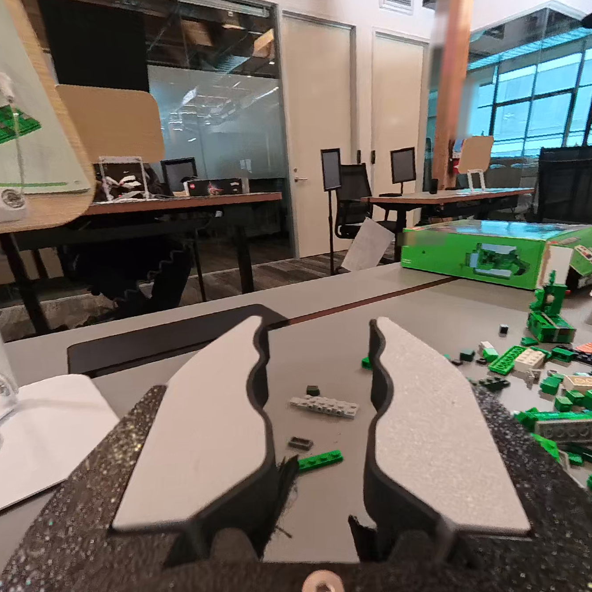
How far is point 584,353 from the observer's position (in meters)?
0.324

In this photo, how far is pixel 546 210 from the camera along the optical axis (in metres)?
2.096

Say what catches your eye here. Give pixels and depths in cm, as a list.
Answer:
- grey table (423, 312): 47.8 cm
- stand (75, 174): 30.8 cm
- thin green plate (320, 459): 21.7 cm
- black strip (153, 339): 44.8 cm
- grey plate (324, 406): 26.9 cm

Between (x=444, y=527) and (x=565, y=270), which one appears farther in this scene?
(x=565, y=270)

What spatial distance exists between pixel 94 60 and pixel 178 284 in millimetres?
1058

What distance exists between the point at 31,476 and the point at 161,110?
3904 mm

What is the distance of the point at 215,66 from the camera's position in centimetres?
375.5

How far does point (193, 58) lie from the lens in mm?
3649

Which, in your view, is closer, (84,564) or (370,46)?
(84,564)

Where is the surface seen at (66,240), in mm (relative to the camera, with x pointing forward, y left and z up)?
(1470, 862, 186)

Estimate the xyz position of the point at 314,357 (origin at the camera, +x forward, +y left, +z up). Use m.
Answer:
(0.369, -0.022, -0.069)

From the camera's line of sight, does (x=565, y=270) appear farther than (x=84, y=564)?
Yes

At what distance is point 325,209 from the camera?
4.635 metres

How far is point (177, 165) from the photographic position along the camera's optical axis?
2.606 m

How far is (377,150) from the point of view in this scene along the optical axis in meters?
4.854

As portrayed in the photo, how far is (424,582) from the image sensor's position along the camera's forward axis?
0.044 m

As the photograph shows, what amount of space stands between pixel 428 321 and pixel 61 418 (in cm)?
39.8

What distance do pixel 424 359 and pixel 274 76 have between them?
177.74 inches
